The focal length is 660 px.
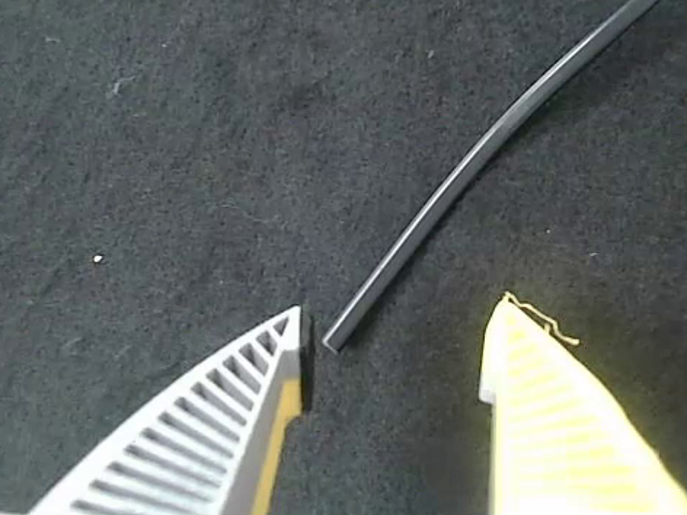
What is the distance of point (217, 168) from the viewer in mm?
180

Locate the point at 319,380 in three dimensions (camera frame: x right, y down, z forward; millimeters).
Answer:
(-6, 29, 157)

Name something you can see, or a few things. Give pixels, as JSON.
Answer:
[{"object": "black cable", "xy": [473, 165]}]

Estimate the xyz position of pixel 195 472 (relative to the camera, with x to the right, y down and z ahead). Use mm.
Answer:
(-19, 28, 87)

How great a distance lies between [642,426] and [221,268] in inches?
4.12

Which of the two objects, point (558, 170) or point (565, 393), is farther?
point (558, 170)

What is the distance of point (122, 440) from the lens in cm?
9.2

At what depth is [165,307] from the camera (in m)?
0.17

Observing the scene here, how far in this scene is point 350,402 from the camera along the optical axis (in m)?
0.15

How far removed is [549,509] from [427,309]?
7.5cm

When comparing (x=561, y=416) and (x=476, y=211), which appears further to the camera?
(x=476, y=211)

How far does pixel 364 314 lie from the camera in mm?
158

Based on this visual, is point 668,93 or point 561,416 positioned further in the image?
point 668,93

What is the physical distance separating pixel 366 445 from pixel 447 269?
0.04m

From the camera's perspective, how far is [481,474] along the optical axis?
5.61 inches

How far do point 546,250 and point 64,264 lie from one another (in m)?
0.13

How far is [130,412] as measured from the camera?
0.17 metres

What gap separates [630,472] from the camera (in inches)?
3.49
